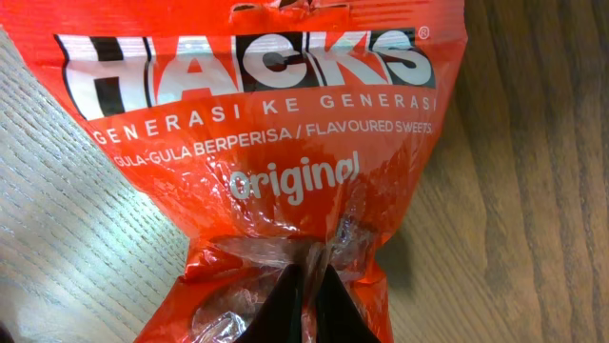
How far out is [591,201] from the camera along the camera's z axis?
0.426 feet

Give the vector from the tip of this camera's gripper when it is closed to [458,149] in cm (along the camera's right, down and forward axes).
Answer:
(5.9, -4.2, 2.3)

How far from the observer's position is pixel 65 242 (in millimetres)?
135

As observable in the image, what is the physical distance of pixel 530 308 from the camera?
160mm

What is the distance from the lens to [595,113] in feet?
0.367

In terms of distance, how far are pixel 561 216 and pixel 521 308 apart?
0.191ft

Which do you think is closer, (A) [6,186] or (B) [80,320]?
(A) [6,186]

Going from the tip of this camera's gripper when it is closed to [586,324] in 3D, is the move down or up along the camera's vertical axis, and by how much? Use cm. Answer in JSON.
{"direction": "down", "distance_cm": 4.9}

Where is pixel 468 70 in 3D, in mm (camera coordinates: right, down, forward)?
(55, -35, 104)

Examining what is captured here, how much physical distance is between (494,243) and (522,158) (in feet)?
0.139

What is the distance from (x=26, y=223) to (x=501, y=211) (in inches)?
7.99

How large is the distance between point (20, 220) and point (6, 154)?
1.23 inches

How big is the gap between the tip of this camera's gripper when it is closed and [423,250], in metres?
0.071

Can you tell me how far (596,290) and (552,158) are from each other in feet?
0.290

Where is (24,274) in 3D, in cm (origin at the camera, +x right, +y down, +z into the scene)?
(-13.3, 4.8, 14.4)

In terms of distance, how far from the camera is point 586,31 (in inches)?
3.91

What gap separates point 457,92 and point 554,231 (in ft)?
0.278

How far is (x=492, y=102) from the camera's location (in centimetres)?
10.9

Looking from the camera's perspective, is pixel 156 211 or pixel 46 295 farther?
pixel 46 295

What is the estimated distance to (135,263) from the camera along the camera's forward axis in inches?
5.57

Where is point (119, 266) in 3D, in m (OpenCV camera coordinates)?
(-0.087, 0.044, 0.142)

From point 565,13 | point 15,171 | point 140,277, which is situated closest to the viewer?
point 565,13

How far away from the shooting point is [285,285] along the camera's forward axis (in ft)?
0.252

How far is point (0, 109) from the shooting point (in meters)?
0.107

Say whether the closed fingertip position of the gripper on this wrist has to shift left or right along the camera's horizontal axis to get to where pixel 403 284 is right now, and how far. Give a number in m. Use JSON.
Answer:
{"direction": "right", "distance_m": 0.049}

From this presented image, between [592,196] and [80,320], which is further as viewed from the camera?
[80,320]

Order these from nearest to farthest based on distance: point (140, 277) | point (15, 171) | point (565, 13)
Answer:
point (565, 13) → point (15, 171) → point (140, 277)
